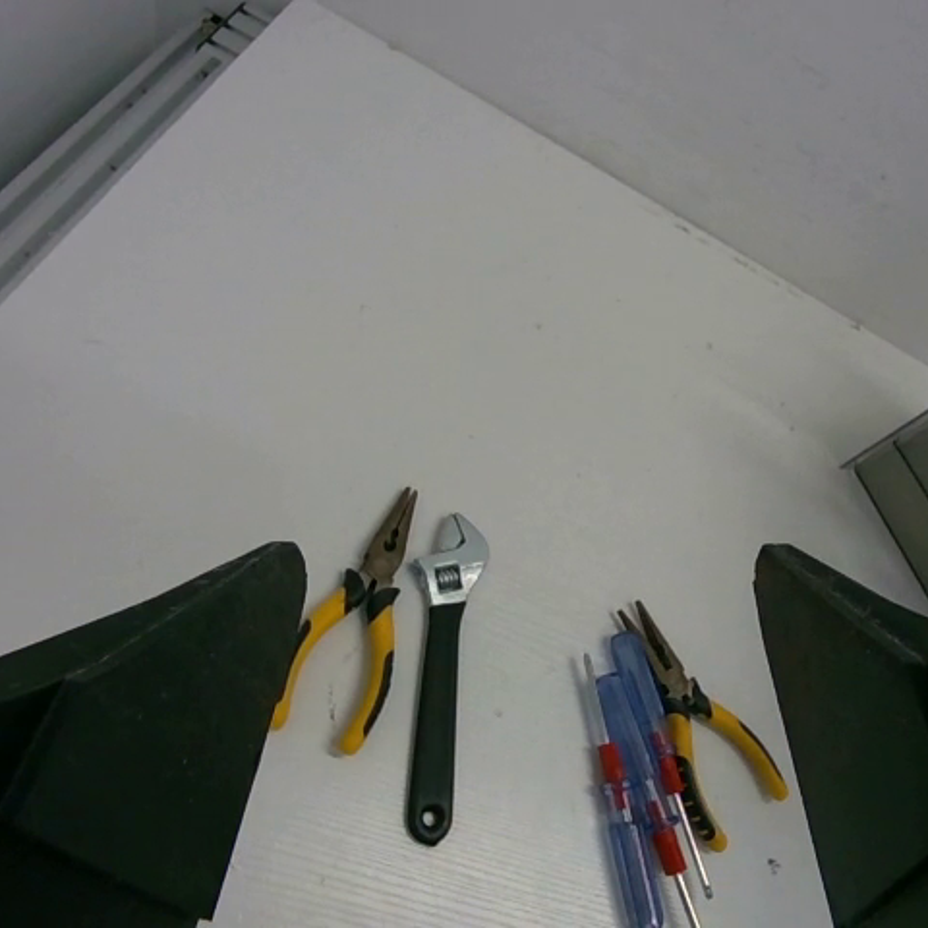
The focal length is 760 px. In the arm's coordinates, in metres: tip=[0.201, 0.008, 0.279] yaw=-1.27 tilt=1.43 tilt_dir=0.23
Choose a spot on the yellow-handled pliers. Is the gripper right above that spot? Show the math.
Yellow-handled pliers: at (366, 588)
Where the gripper would land: (301, 776)
Offset right in the image ≈ 0.019 m
Offset up in the image ≈ 0.101 m
Image right, in the arm's axes = (cos(yaw), sin(yaw)) = (cos(-1.27), sin(-1.27)) = (0.296, -0.955)
Image up, in the arm's axes = (-sin(yaw), cos(yaw)) = (0.955, 0.296)
Move = offset right × image right + offset up × image up = 0.019 × (0.296, -0.955) + 0.101 × (0.955, 0.296) = (0.102, 0.012) m
Goal = tip + move = (0.201, 0.008) + (0.102, 0.012) = (0.303, 0.020) m
Distance to move = √(0.102² + 0.012²) = 0.103 m
Lined up (within 0.02 m)? 0.103 ≥ 0.02, so no
